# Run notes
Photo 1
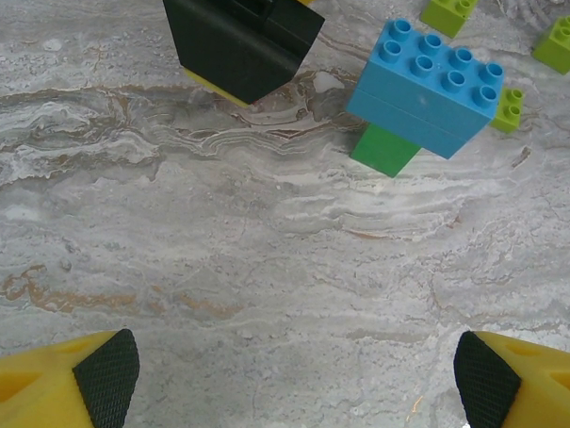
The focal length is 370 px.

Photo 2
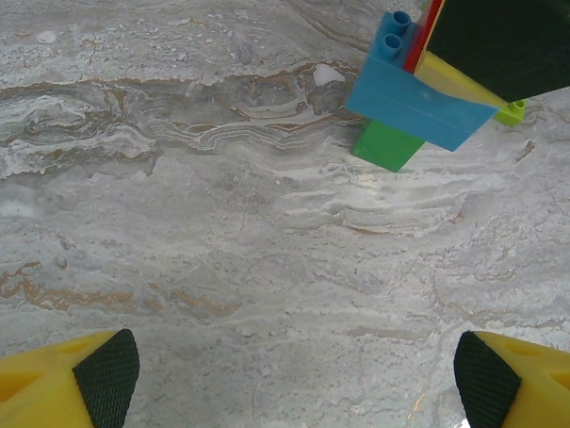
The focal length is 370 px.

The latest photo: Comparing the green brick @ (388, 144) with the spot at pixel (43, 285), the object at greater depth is the green brick @ (388, 144).
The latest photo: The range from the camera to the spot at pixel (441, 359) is 0.196 metres.
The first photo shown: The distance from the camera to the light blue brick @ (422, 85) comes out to 0.167 metres.
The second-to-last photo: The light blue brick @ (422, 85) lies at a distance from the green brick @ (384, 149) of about 0.055 metres.
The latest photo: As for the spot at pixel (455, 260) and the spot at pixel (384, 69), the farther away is the spot at pixel (455, 260).
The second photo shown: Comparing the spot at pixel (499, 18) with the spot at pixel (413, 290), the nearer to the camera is the spot at pixel (499, 18).
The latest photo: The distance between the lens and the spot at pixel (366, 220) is 0.218 metres.
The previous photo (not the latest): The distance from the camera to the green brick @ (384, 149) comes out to 0.218 metres.
